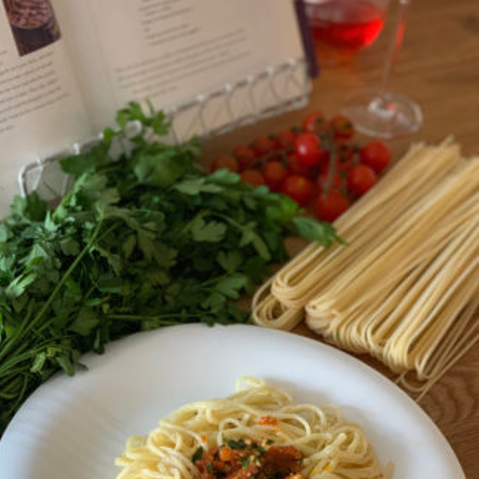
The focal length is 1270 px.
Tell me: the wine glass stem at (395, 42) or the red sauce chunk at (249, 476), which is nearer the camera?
The red sauce chunk.
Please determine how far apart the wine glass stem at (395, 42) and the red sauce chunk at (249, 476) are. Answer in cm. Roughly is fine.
44 cm.
